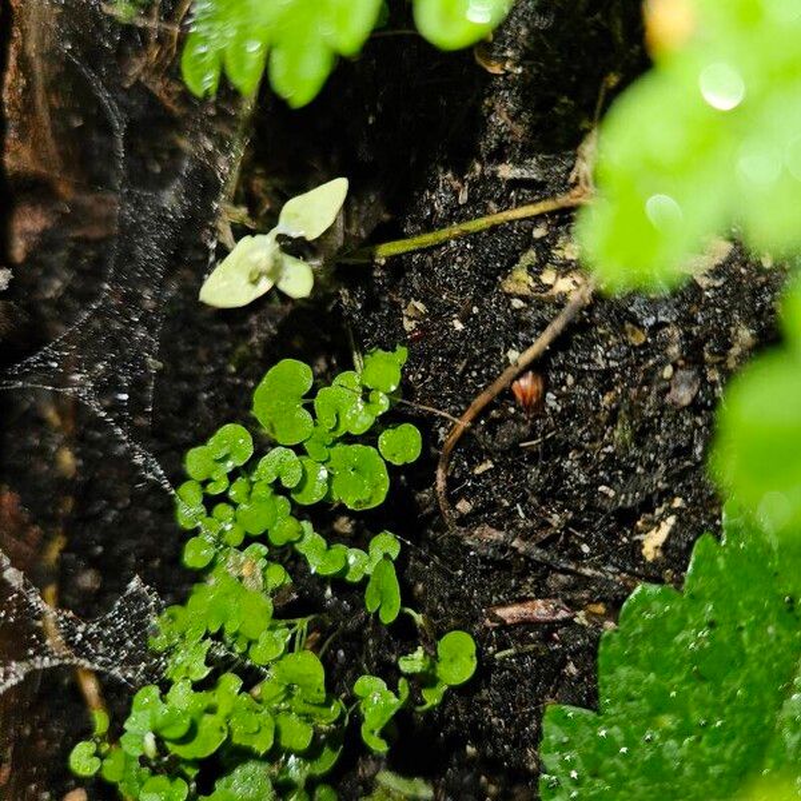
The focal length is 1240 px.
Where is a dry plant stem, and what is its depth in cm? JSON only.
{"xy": [503, 385], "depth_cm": 13.4}
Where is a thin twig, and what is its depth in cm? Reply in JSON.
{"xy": [466, 228], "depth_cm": 13.5}
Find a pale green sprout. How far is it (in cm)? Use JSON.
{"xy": [269, 254], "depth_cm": 12.5}
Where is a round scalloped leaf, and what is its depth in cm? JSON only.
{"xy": [285, 402], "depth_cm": 12.9}
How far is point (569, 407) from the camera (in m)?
0.133
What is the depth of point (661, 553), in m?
0.130
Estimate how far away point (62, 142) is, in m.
0.142
